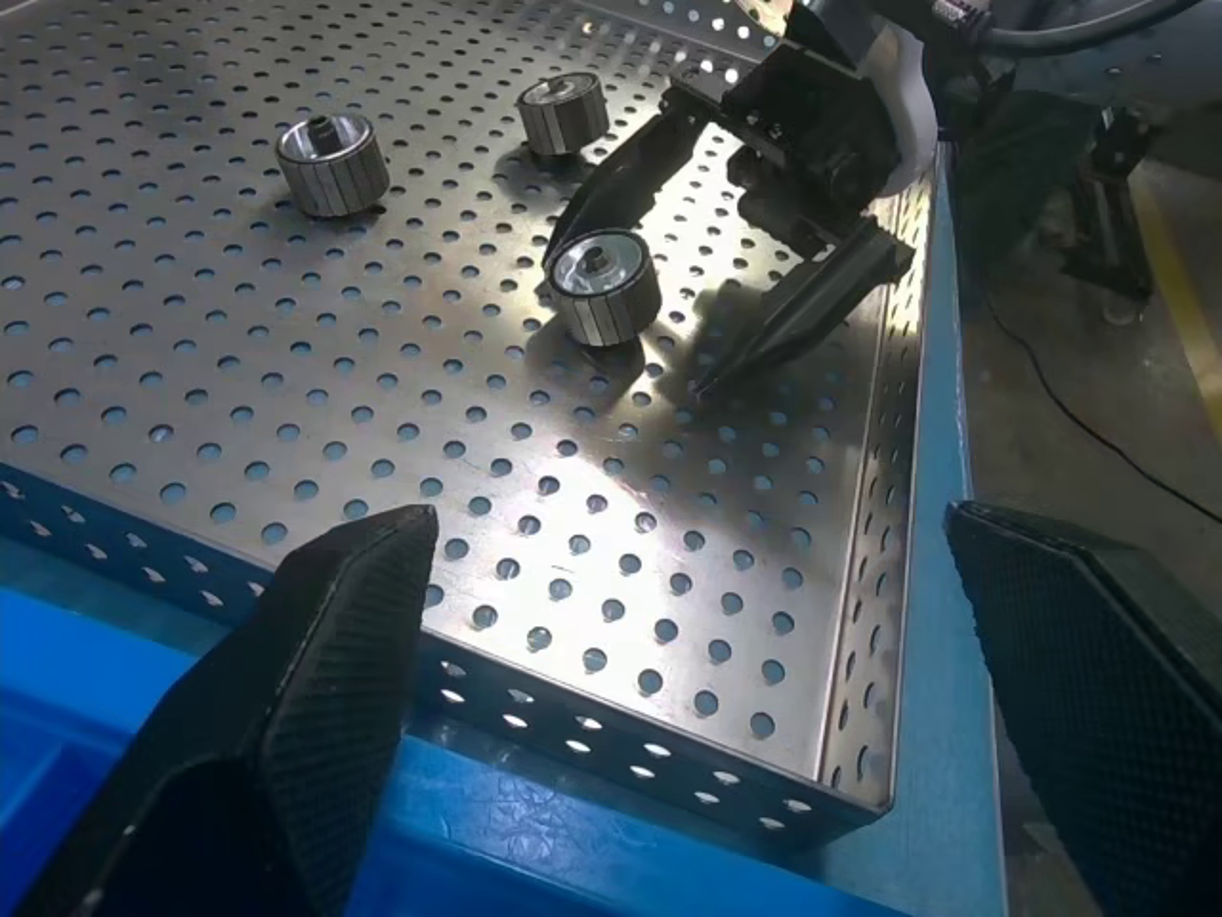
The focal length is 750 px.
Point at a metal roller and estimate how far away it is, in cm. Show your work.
Pixel: (329, 153)
Opposite edges: (315, 116), (349, 212)
Size in the image = sqrt((349 - 315)^2 + (212 - 116)^2) = 102 px
True size: about 3.8 cm
Distance = focal length * true size / size in the image = 750 * 3.8 / 102 = 27.9 cm
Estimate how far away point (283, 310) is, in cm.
24.8
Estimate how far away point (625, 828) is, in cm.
11.2
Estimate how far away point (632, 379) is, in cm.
25.1
